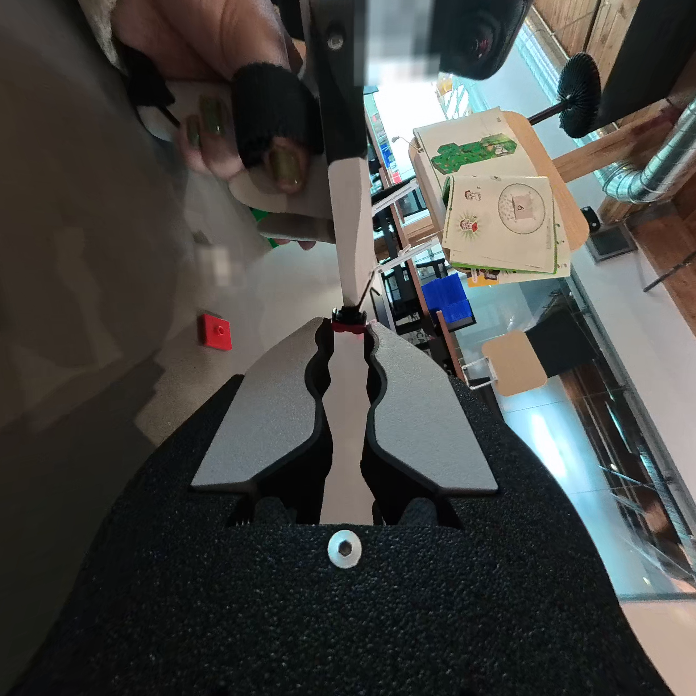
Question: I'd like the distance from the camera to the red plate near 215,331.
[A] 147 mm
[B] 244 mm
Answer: A

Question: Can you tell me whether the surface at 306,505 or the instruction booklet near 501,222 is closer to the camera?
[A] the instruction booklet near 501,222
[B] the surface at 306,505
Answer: B

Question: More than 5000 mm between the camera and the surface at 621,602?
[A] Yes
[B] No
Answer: B

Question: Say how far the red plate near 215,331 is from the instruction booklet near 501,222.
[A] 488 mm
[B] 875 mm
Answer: A

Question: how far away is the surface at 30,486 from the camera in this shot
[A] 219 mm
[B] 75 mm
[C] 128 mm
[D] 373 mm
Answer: B

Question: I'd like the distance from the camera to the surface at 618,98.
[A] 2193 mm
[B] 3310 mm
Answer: A

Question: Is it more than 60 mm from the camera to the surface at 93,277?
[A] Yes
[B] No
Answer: A

